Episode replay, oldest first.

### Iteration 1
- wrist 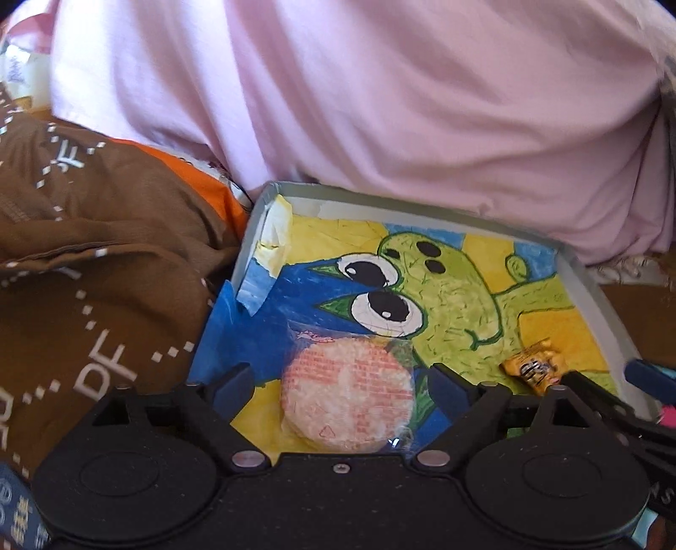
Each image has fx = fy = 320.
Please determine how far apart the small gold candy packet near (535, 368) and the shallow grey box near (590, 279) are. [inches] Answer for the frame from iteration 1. ~6.8 inches

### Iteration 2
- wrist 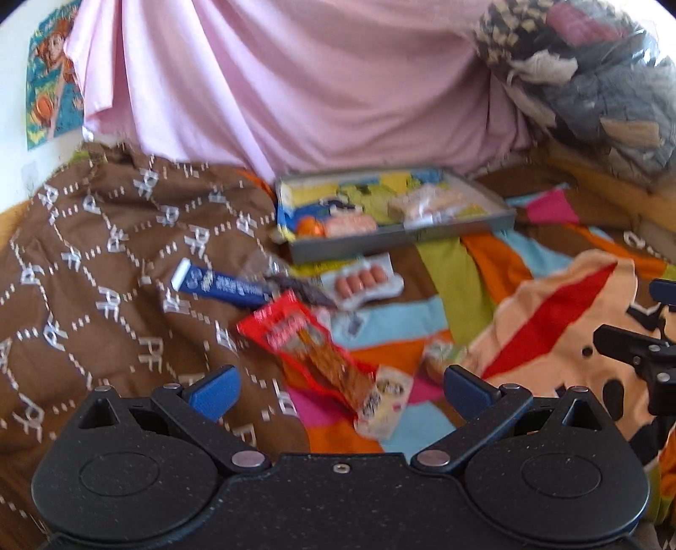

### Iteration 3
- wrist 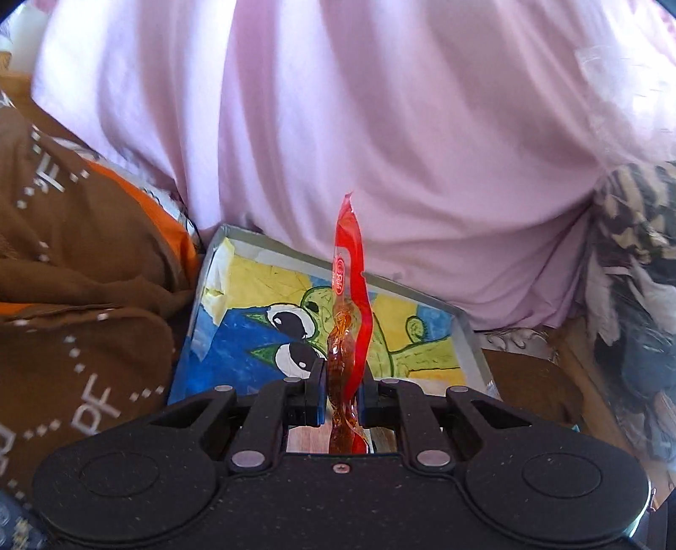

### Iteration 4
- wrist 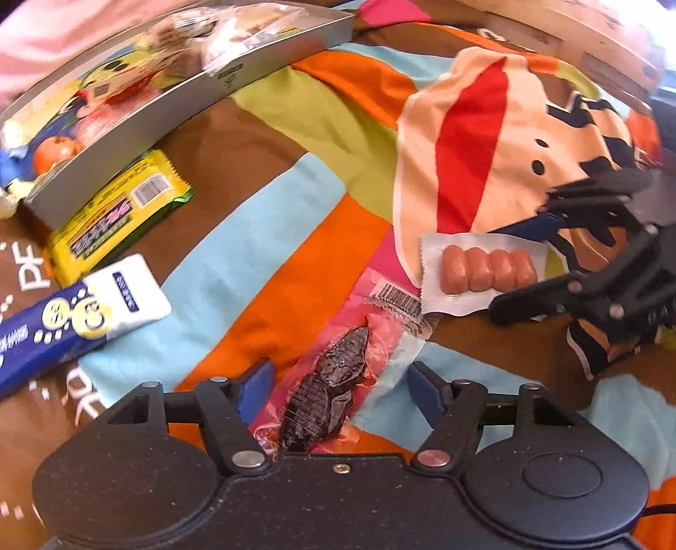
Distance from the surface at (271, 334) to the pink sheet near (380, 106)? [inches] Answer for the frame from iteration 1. Around 8.0 inches, point to point.
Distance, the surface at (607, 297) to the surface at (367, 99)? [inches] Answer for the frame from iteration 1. My estimate is 13.5 inches.
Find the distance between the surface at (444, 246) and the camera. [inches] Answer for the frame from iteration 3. 14.7 inches or so.
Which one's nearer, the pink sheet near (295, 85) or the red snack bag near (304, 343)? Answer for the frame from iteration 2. The red snack bag is closer to the camera.
